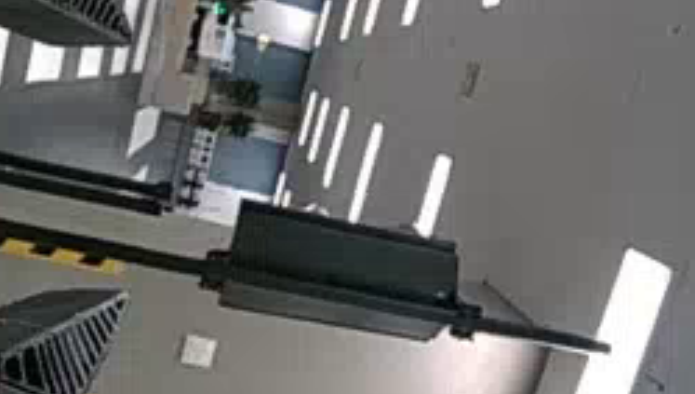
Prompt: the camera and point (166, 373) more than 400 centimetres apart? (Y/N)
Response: N

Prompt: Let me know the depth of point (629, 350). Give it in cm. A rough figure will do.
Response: 226 centimetres

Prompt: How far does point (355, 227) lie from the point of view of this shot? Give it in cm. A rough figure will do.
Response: 187 centimetres

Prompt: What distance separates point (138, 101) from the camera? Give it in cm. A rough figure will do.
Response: 620 centimetres

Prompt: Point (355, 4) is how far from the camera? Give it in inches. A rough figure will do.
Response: 350 inches

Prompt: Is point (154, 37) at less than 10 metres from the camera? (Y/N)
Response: Y

